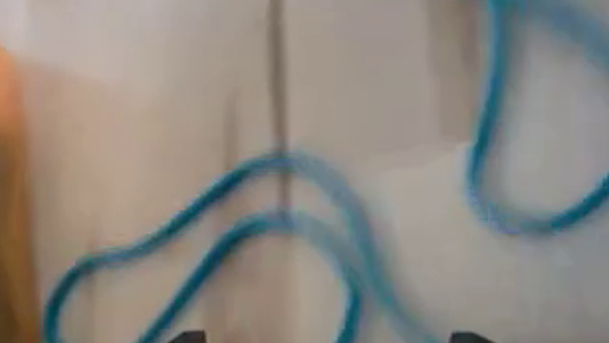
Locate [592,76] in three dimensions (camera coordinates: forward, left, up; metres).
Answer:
(0.121, -0.052, 0.017)

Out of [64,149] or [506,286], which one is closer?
[506,286]

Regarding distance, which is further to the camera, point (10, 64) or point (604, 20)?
point (10, 64)

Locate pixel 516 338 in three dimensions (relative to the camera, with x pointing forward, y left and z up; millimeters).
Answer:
(111, -37, -29)

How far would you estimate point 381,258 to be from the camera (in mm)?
127

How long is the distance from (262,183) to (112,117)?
0.171 ft

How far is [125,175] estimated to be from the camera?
0.162 metres

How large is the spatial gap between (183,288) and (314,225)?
0.035m

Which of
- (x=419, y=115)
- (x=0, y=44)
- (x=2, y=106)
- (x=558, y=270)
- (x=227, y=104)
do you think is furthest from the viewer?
(x=0, y=44)

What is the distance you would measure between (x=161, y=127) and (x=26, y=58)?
61mm

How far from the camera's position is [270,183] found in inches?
5.63

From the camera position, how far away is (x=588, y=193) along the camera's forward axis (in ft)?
0.376

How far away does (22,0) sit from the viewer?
20.3 cm

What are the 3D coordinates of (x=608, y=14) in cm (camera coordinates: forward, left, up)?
(12.4, -5.5, 2.8)

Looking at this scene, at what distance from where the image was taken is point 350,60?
14.4 cm

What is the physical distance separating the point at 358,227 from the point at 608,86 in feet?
0.170

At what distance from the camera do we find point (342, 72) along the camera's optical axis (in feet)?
0.474

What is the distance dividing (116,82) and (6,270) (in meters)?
0.057

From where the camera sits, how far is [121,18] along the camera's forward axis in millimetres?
180

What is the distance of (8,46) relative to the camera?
0.651ft

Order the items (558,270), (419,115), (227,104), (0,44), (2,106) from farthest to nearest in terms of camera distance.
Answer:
(0,44)
(2,106)
(227,104)
(419,115)
(558,270)
